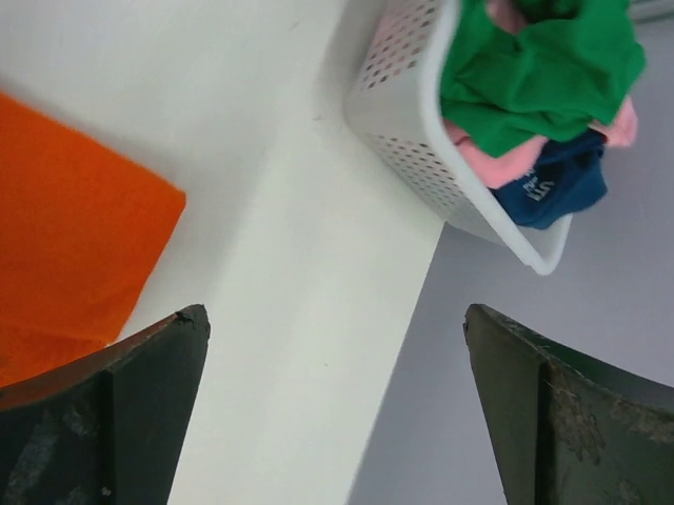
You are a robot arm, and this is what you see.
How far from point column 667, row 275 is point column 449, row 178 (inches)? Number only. 8.4
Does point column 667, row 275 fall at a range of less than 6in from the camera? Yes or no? No.
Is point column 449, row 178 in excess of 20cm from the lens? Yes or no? Yes.
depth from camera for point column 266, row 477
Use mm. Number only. 333
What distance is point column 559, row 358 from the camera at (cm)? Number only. 9.3
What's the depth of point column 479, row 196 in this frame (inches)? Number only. 11.9
